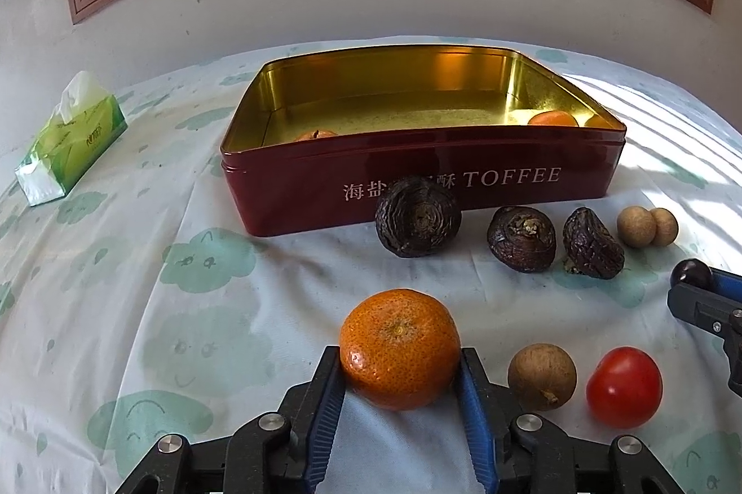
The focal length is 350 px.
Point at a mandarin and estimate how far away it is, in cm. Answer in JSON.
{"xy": [401, 338], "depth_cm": 10.3}
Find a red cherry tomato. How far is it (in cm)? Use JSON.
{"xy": [623, 389], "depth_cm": 9.4}
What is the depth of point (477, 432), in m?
0.08
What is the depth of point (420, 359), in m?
0.10
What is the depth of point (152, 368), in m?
0.12
